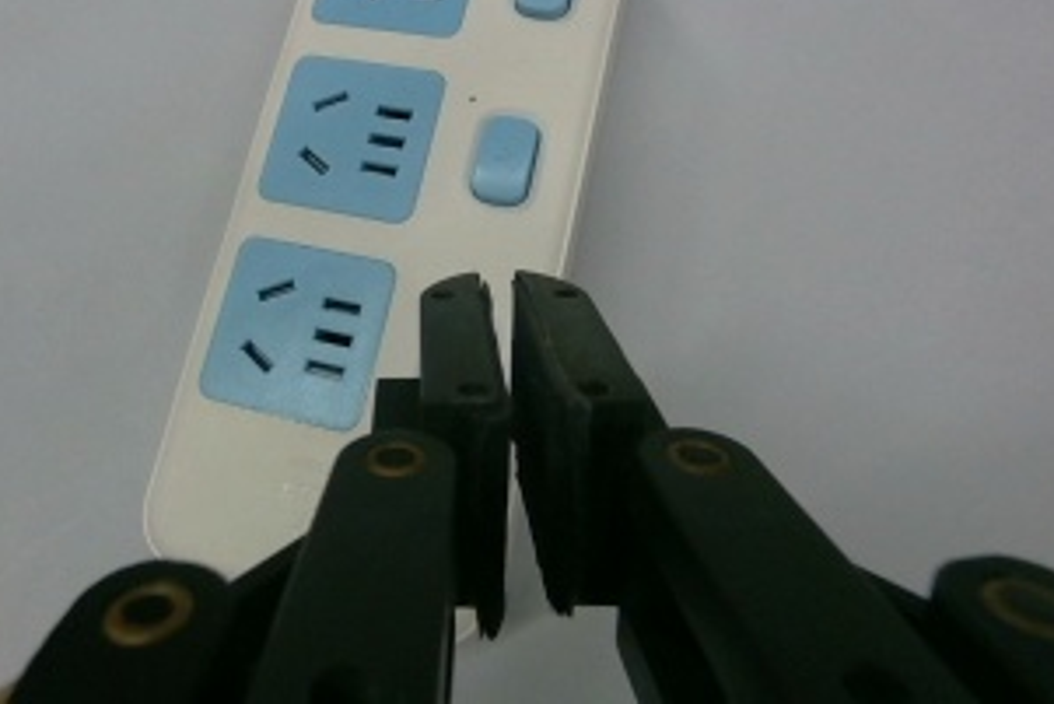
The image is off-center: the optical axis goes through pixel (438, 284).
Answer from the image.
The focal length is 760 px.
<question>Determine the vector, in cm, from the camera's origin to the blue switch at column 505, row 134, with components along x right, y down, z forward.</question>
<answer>(1.3, -3.0, 15.2)</answer>
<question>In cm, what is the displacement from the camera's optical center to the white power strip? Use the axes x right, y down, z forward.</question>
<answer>(-0.5, -2.3, 15.4)</answer>
